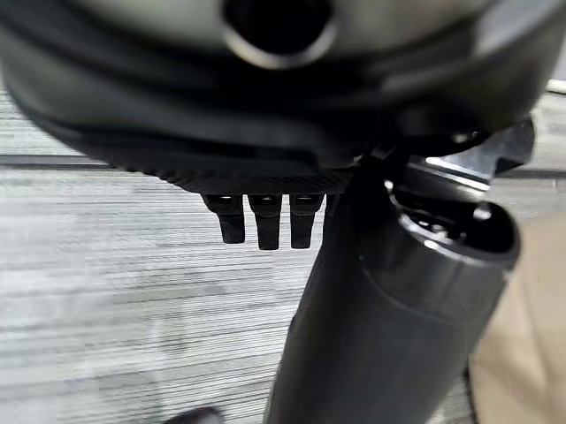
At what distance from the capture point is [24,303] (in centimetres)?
52.5

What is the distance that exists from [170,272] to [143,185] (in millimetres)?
208

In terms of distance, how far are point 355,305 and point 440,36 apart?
0.205 ft

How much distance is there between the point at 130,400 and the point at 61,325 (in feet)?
0.663

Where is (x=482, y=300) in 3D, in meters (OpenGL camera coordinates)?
(0.046, -0.019, -0.066)

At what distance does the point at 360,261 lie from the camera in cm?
7.3

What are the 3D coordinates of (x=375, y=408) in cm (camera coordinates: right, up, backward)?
(2.4, -5.7, -8.2)

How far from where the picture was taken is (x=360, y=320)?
7.5cm

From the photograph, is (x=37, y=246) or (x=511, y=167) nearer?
(x=511, y=167)

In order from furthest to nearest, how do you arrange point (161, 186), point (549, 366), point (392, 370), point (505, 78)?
point (161, 186) > point (549, 366) > point (392, 370) > point (505, 78)

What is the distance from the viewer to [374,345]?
7.5 centimetres

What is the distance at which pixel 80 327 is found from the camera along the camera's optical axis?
53.4cm

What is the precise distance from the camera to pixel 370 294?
0.072 m

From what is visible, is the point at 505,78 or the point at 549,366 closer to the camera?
the point at 505,78

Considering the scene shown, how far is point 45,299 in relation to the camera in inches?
21.03

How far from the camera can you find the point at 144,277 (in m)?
0.576

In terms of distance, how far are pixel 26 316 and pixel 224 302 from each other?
14.88 inches

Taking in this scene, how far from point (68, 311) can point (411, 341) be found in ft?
2.267

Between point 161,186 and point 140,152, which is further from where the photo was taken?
point 161,186

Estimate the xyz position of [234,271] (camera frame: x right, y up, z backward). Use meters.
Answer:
(-0.140, -0.113, -0.612)

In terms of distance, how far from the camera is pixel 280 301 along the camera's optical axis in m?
0.619

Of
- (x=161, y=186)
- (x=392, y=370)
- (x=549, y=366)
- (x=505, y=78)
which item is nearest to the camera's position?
(x=505, y=78)

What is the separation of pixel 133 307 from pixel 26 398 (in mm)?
243
